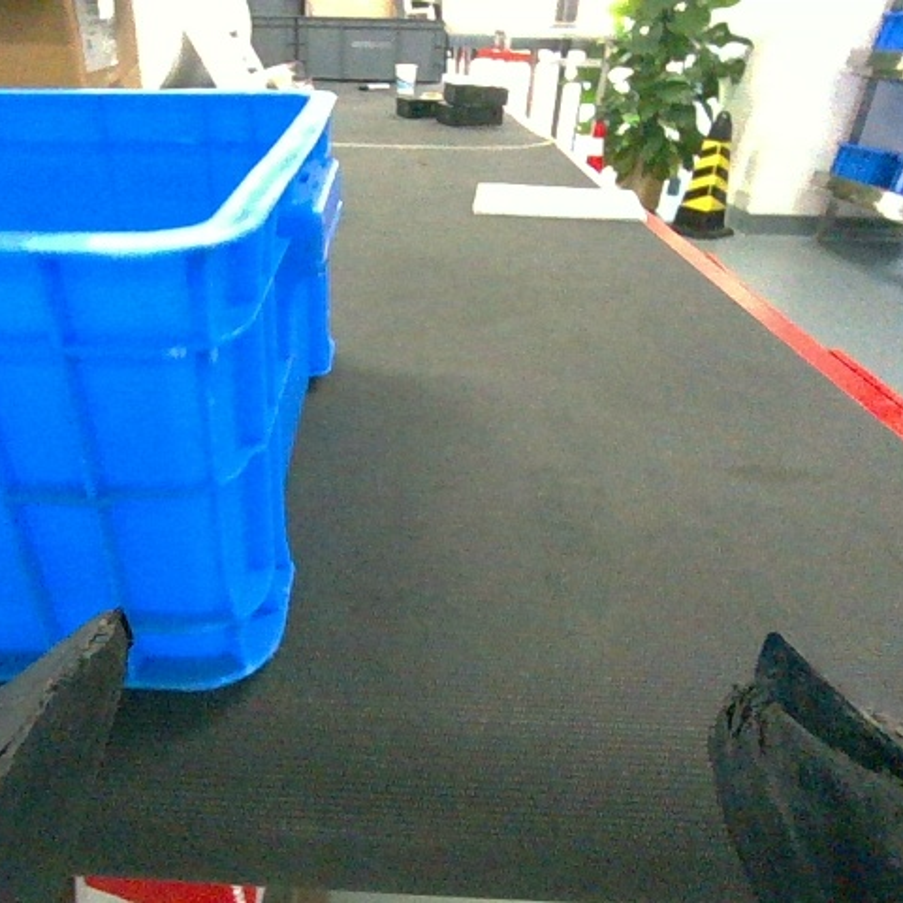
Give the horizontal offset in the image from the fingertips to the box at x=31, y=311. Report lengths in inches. 3.7 inches to the left.
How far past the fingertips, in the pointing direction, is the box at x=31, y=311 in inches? Around 4.4 inches.
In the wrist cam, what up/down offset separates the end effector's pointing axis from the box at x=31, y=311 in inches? 0.3 inches up.
